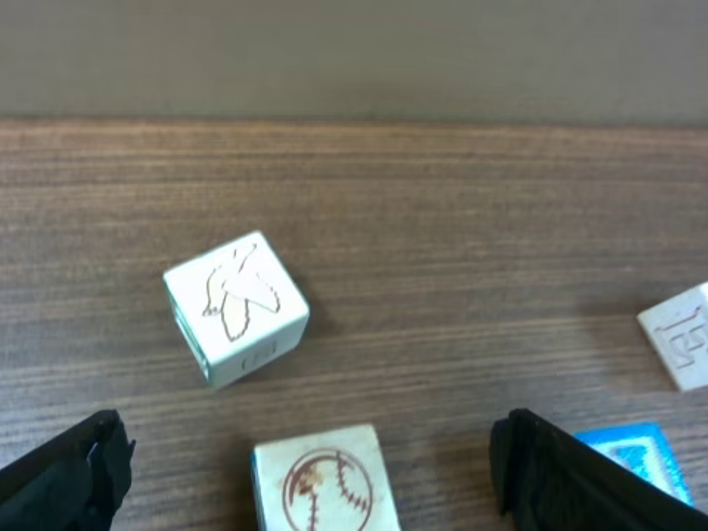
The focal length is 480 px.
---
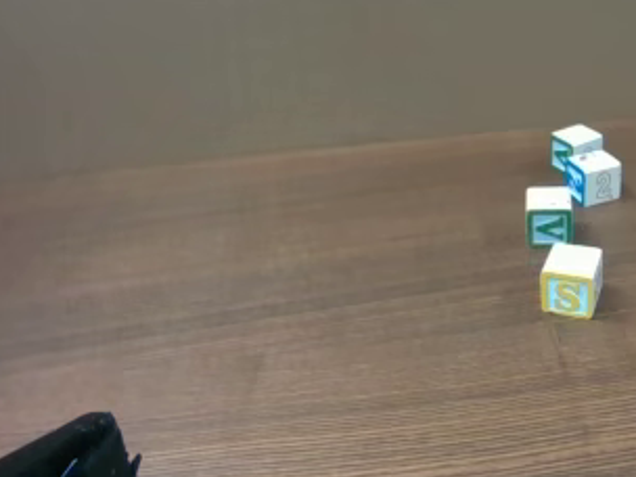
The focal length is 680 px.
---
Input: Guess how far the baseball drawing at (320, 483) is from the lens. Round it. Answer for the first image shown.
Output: 11 centimetres
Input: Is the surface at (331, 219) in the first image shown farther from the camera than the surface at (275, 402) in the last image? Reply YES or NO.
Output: NO
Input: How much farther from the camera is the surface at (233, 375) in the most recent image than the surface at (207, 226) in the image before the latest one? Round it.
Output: 21 centimetres
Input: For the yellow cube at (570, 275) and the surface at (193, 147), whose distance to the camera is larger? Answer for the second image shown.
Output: The surface at (193, 147)
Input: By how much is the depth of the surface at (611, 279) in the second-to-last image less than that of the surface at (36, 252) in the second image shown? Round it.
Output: 34 centimetres
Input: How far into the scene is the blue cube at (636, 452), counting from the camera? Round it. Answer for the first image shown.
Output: 13 centimetres
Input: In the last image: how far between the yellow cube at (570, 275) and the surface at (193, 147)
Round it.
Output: 39 centimetres
